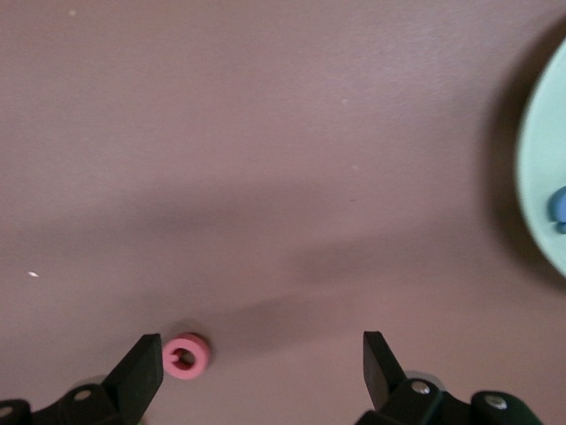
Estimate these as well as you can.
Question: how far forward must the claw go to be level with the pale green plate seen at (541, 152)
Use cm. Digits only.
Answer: 5.5

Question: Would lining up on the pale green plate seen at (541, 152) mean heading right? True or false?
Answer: True

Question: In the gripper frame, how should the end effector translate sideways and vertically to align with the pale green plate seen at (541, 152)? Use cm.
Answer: 17.0 right, then 9.2 up

